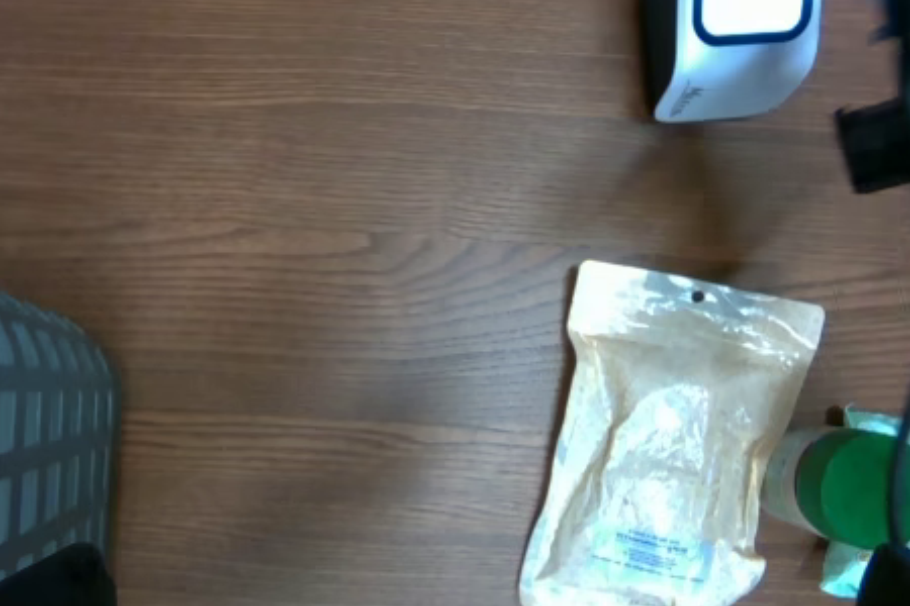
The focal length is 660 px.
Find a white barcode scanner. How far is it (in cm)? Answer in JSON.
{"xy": [731, 37], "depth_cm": 38.4}
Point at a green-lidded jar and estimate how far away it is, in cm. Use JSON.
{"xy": [824, 491], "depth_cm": 35.9}
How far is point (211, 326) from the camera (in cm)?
42.2
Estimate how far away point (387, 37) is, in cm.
43.7
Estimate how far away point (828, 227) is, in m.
0.453
